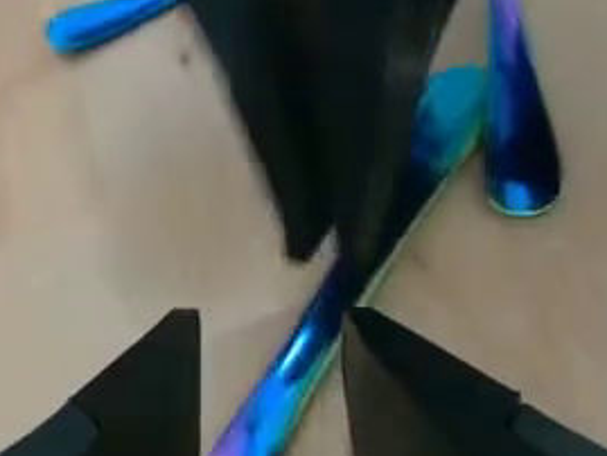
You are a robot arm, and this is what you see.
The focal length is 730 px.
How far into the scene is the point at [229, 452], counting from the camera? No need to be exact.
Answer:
about 16 centimetres
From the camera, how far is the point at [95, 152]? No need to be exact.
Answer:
about 22 centimetres
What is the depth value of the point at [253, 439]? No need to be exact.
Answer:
about 16 centimetres
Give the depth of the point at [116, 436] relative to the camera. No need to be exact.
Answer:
about 6 centimetres
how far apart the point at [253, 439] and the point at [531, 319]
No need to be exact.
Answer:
about 7 centimetres
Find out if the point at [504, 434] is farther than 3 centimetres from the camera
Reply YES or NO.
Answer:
YES
